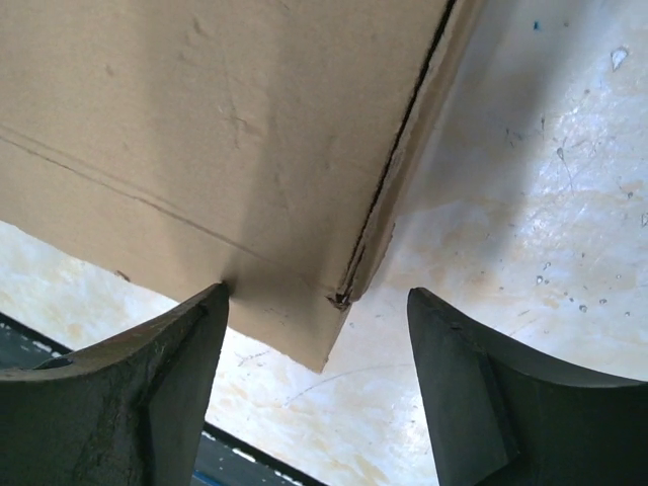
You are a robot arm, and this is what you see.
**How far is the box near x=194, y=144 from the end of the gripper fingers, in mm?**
69 millimetres

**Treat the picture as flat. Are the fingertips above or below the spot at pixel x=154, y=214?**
below

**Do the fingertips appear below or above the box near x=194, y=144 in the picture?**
below

